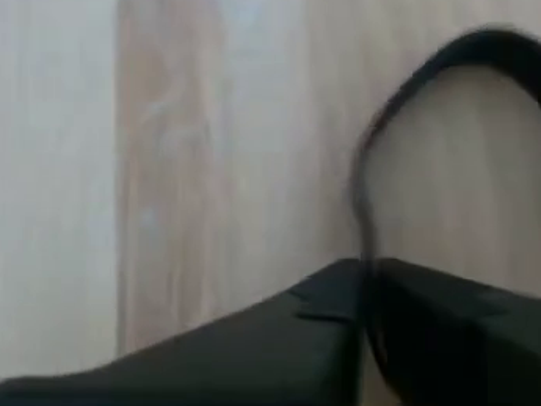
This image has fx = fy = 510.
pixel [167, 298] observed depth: 11.3 cm
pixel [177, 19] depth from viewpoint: 11.9 cm
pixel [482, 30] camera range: 10.7 cm
